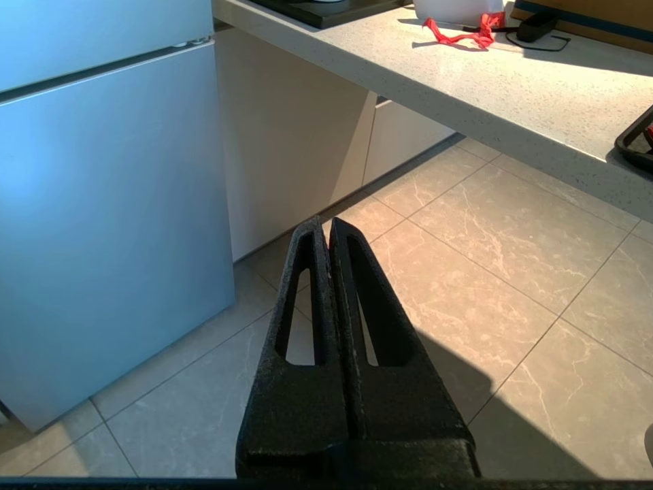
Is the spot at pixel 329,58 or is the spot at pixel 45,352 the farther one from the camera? spot at pixel 45,352
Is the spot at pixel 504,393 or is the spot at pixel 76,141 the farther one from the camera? spot at pixel 504,393
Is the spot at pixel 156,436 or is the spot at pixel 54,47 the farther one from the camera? spot at pixel 156,436
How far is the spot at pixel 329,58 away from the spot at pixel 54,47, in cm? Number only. 40.1
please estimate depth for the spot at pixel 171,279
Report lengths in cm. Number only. 102.4
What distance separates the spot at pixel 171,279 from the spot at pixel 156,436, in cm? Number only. 38.3
